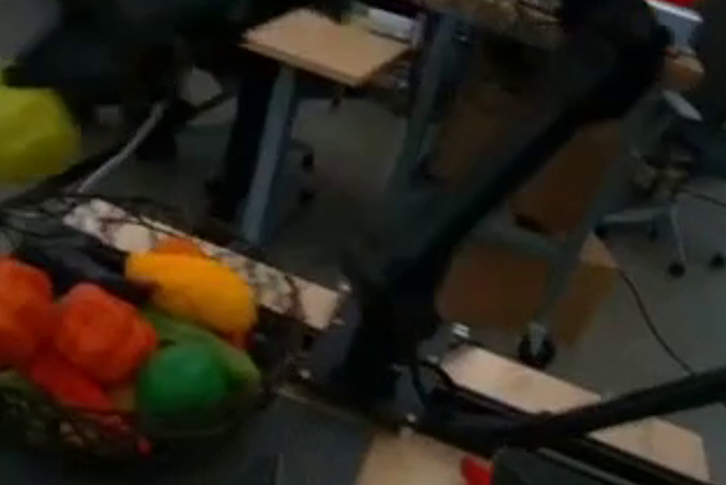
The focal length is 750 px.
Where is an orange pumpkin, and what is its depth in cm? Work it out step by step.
Pixel: (103, 330)
Edge pixels: (62, 304), (141, 364)
Apparent span = √((141 - 62)² + (364 - 304)²) = 99 px
True span ≈ 6.8 cm
Distance from the camera = focal length × true span / apparent span = 750 × 6.8 / 99 = 51.5 cm
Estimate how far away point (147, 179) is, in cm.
256.5
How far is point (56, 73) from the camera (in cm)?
43.0
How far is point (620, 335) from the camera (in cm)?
272.1
